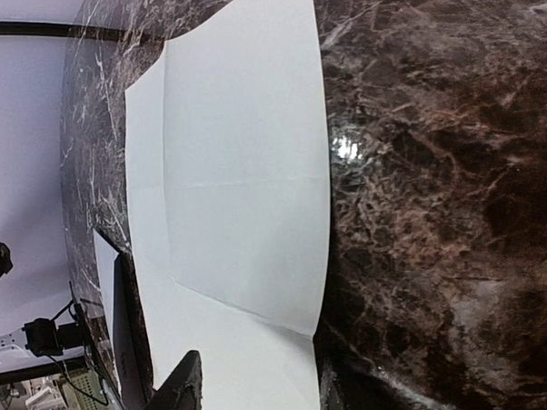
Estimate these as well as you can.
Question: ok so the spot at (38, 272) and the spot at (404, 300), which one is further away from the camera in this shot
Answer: The spot at (38, 272) sits farther back.

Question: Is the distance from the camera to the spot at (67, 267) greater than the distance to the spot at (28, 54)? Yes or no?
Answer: yes

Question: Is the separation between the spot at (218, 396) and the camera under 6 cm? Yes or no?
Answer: no

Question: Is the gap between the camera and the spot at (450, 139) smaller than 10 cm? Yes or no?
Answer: yes

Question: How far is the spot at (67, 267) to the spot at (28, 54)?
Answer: Just about 60.3 cm.

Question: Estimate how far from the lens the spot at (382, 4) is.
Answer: 6.9 cm, roughly.

